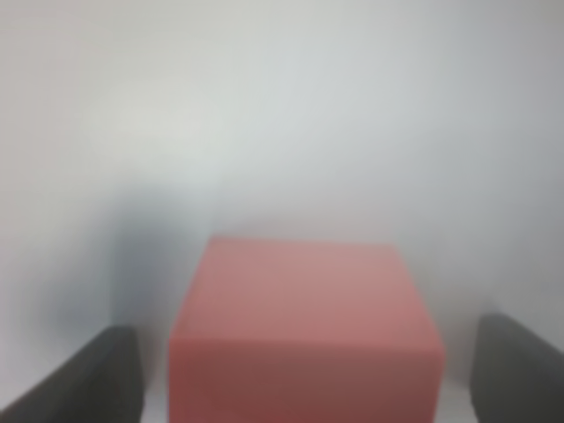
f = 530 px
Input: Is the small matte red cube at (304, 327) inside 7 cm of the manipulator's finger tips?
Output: Yes
